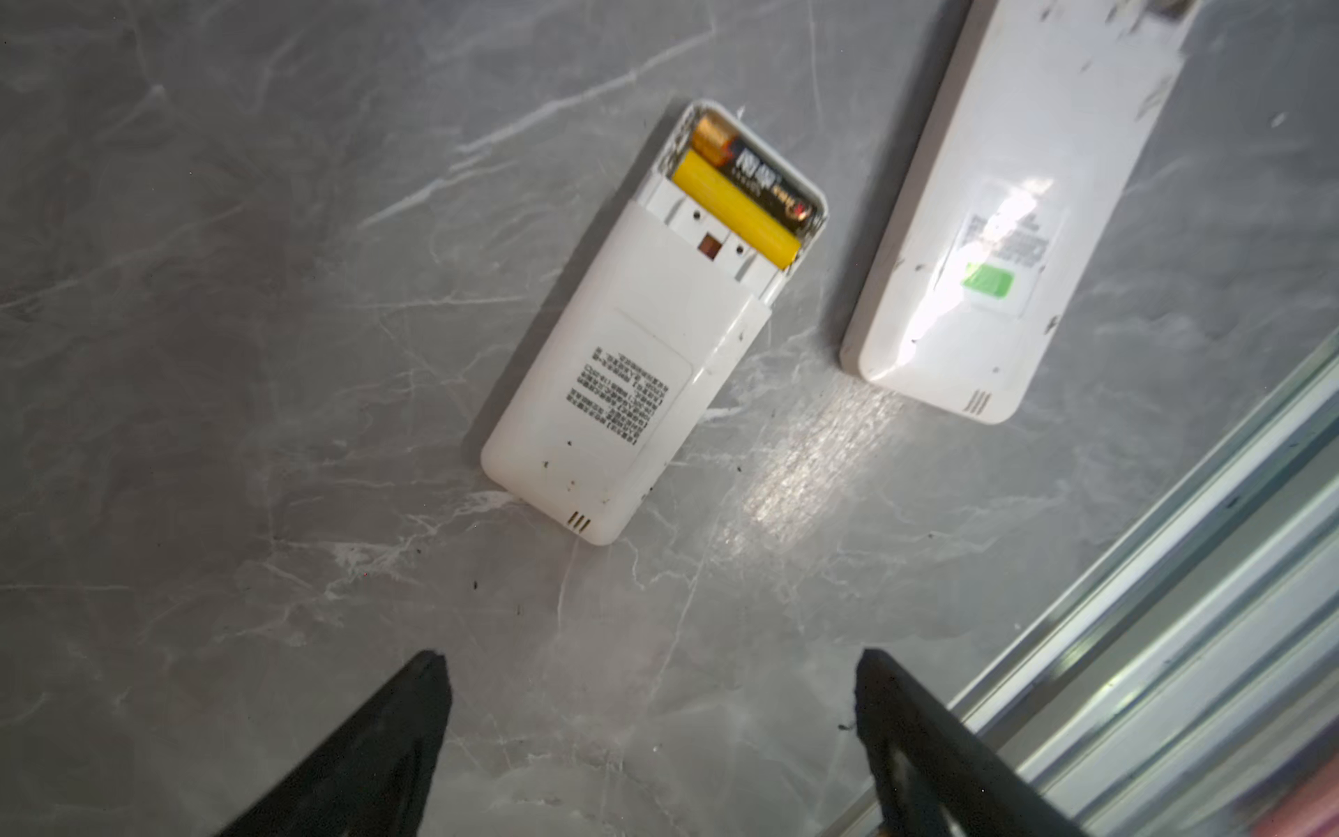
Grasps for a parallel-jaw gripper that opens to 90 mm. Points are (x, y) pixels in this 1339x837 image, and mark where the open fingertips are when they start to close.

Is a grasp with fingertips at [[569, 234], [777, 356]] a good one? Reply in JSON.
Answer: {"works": true}

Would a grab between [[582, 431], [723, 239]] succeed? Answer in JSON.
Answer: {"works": false, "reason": "too_narrow"}

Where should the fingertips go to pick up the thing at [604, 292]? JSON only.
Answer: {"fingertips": [[551, 268], [740, 406]]}

